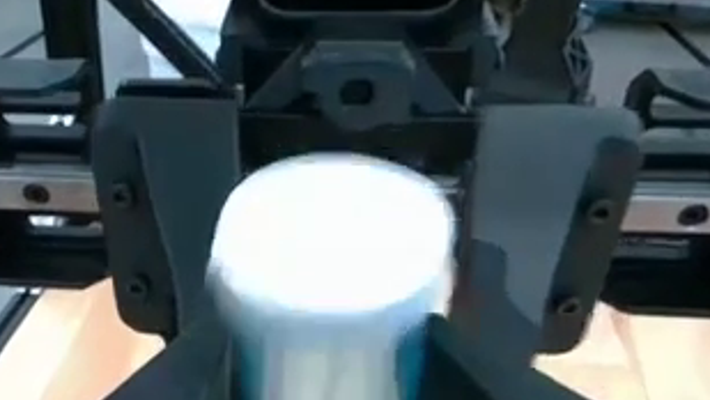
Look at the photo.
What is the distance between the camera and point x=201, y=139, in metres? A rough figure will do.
Approximately 0.14 m.
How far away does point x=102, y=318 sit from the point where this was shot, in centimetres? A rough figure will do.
About 51 cm.
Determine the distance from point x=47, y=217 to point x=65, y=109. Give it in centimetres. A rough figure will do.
It's about 3 cm.
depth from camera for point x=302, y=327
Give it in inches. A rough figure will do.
I'd say 3 in.
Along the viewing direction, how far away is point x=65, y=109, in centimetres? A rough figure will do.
About 15 cm.
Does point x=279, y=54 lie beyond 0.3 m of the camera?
No.
